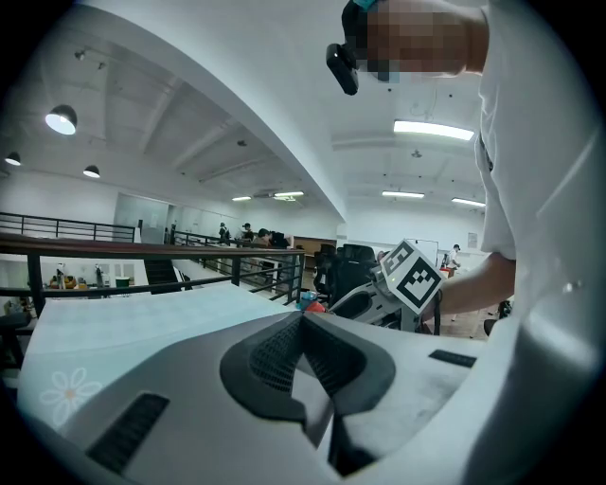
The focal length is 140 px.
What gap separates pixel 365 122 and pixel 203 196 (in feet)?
23.501

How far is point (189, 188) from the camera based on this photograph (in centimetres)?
533.4

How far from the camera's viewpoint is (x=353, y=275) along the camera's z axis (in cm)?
141.9

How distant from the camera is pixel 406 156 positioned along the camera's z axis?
9.199ft

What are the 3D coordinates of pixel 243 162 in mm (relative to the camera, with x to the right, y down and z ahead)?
(-1963, -2639, 4210)

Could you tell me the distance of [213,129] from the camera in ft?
8.675

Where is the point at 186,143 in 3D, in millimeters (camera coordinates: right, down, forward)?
(-3474, -2926, 3041)

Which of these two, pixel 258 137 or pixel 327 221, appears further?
pixel 327 221

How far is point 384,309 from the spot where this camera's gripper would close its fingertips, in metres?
0.131

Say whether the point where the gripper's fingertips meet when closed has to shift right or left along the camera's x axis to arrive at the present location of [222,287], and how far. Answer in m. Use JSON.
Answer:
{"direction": "left", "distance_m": 0.533}

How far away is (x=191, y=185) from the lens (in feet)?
17.621

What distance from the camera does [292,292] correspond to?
7.525 feet

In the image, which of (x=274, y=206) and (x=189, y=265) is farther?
(x=274, y=206)

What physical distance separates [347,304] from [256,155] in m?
4.716

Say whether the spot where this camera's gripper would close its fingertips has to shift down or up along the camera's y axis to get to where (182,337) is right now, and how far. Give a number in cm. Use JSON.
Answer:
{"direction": "down", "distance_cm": 25.5}

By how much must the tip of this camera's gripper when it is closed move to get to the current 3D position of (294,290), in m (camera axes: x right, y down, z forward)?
(-0.142, 0.764, 2.215)

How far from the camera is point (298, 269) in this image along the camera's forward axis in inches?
92.92

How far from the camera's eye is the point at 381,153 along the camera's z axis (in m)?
2.995

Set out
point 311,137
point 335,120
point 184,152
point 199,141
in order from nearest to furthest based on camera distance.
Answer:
1. point 311,137
2. point 335,120
3. point 199,141
4. point 184,152

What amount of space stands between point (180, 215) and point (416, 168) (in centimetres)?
919.3

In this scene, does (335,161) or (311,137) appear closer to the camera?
(311,137)

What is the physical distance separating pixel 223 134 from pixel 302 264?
3729 millimetres

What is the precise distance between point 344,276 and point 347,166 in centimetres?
358.4

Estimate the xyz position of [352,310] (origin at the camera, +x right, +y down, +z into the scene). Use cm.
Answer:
(9.7, 13.3, 25.4)

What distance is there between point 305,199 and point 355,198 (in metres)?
2.040

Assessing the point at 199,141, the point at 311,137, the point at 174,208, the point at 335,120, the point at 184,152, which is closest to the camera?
the point at 311,137

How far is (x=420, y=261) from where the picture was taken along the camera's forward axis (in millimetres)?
151
